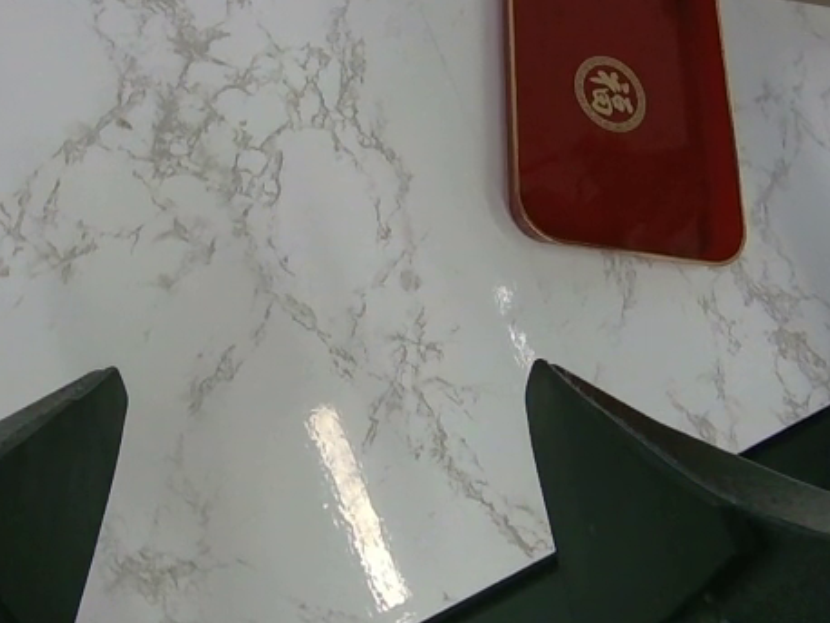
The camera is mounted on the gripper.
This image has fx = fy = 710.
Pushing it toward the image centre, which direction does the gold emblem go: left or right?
left
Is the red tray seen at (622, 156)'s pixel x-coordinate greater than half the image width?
yes
